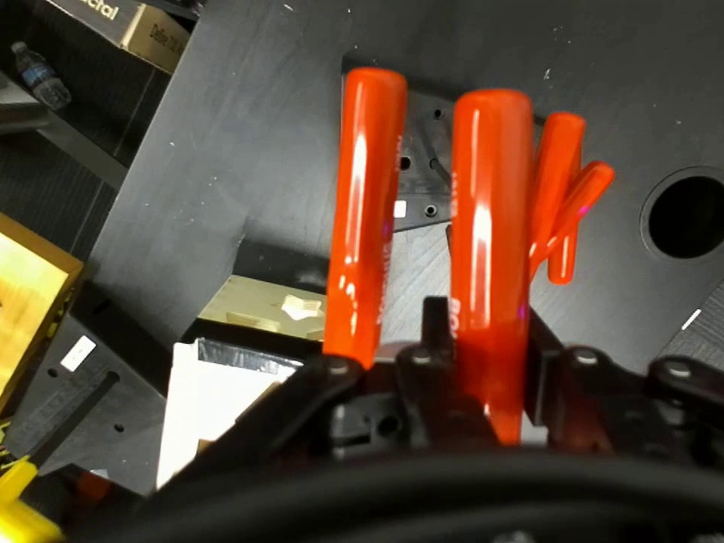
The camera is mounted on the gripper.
Is point column 467, row 87 nearer to the camera than the red handle at pixel column 492, row 211, or the other way round?
Closer: the red handle at pixel column 492, row 211

How far does point column 608, row 372 lie from the point of view of this shot?
Around 12.2 centimeters.

Let me know the depth of point column 519, row 388.
Estimated at 14.7 centimeters.

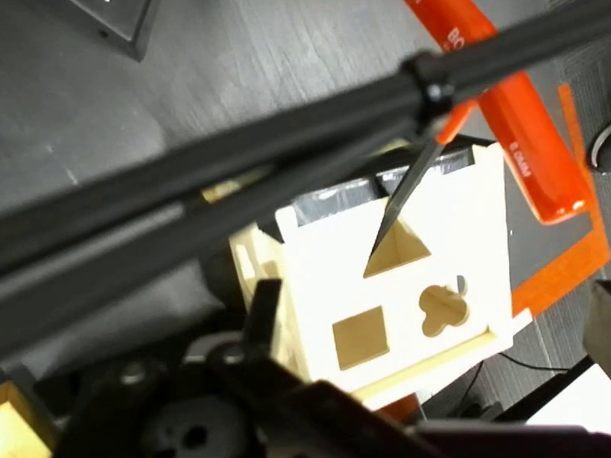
Is point column 244, row 246 nearer to the camera than point column 262, row 343, or the other way round?
Closer: point column 262, row 343

How far does point column 517, row 267 lie from the point of view of this shot?
Around 54.9 centimeters.

Let me know the depth of the box at pixel column 315, row 266.
Estimated at 30.5 centimeters.

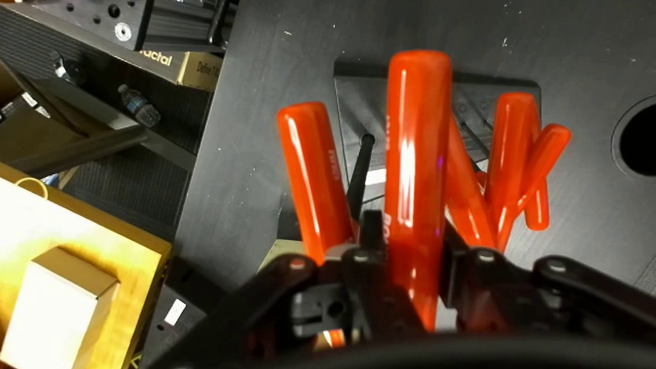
Is point column 619, row 121 nearer to the camera than the red handle at pixel column 418, row 168, or the other way round?
Closer: the red handle at pixel column 418, row 168

How far does point column 43, row 207 lie from the point of view of this shot?
Around 50.5 centimeters.

Let me know the depth of point column 57, row 49.
Estimated at 130.3 centimeters.

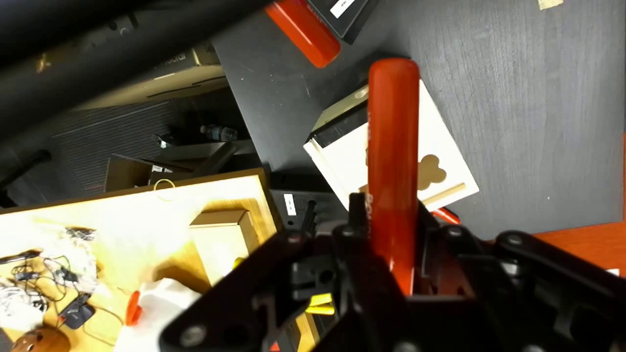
Is point column 387, row 157 nearer to the camera than point column 170, row 126, or the other way round?
Closer: point column 387, row 157

How far does the red T-handle at pixel column 393, row 146 lie from the point of view of this shot?
Around 14.0 centimeters.

Let me know the depth of point column 386, row 287.
Estimated at 9.1 centimeters.

